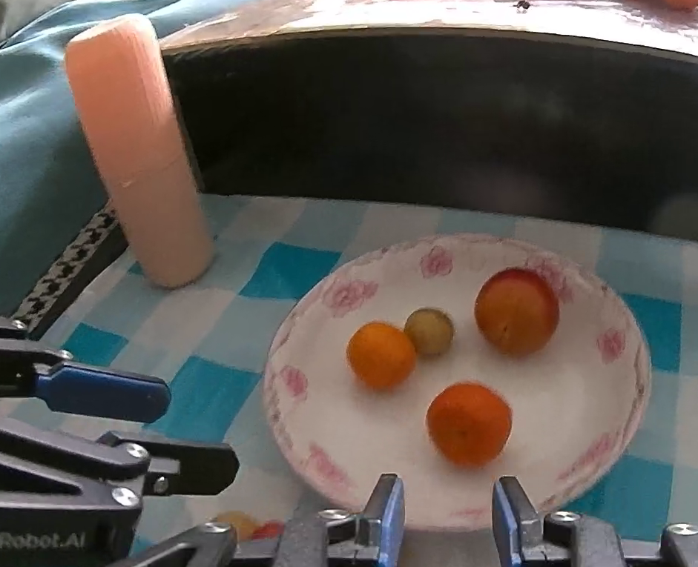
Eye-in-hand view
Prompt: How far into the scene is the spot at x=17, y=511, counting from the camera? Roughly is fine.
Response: around 0.09 m

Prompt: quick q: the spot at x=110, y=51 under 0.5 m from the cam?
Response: yes

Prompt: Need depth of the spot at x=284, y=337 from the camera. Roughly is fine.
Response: around 0.28 m

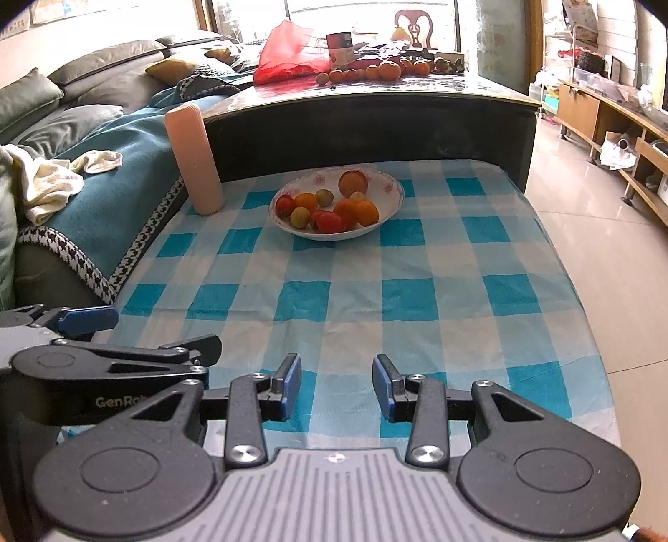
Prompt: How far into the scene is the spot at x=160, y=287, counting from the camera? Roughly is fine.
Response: around 0.37 m

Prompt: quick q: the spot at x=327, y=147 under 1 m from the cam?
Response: yes

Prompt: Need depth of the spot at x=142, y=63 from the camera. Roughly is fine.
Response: around 1.01 m

